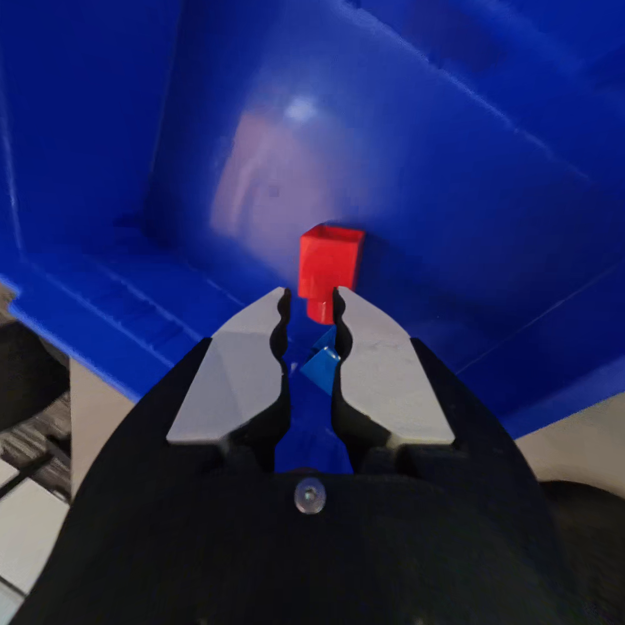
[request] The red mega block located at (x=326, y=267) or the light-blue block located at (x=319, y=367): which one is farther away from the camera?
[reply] the light-blue block
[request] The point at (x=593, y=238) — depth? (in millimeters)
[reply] 129 millimeters
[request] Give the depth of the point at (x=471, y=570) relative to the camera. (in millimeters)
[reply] 41 millimeters
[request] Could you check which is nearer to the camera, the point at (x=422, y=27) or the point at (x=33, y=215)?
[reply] the point at (x=422, y=27)
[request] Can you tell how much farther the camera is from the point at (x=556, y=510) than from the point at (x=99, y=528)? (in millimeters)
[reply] 144 millimeters
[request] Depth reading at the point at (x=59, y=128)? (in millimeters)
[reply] 131 millimeters
